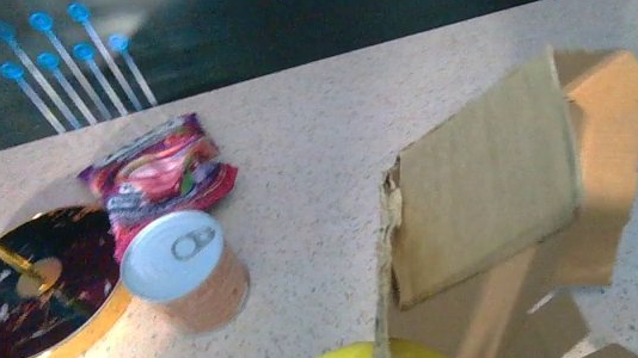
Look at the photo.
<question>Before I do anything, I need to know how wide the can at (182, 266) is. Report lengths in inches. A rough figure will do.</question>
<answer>4in</answer>
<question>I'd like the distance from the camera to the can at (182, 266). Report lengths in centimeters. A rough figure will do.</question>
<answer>33cm</answer>
